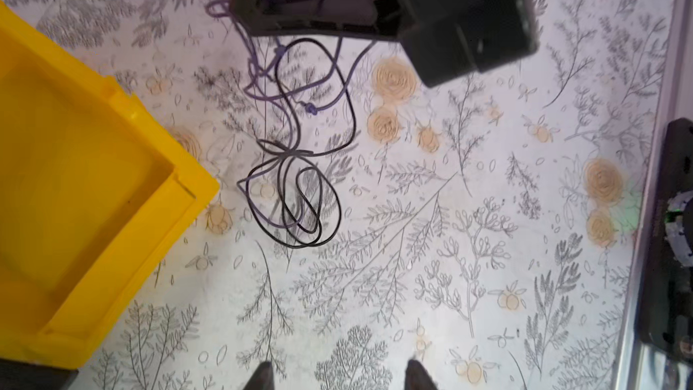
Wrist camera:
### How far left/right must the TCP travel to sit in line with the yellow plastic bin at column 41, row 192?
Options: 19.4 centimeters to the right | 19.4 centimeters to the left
19.4 centimeters to the left

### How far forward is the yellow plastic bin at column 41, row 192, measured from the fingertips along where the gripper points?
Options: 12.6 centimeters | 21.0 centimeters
12.6 centimeters

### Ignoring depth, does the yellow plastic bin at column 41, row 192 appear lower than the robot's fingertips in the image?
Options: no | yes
no

